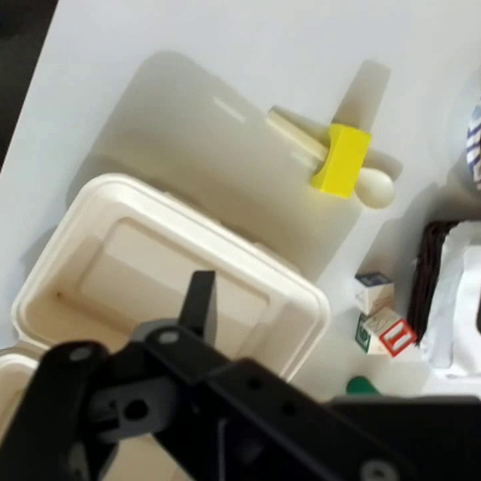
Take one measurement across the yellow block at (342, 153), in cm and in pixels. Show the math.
True size ≈ 5.9 cm
Edge pixels: (329, 193), (352, 128)
Size in pixels = √((352 − 329)² + (193 − 128)²) = 69 px
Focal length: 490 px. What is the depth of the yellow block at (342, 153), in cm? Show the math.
Depth = focal length × true size ÷ size in pixels = 490 × 5.9 ÷ 69 = 41.9 cm
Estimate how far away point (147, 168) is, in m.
0.417
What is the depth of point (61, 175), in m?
0.403
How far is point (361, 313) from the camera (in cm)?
50.5
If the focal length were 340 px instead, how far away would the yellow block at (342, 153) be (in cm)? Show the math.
Depth = focal length × true size ÷ size in pixels = 340 × 5.9 ÷ 69 = 29.1 cm
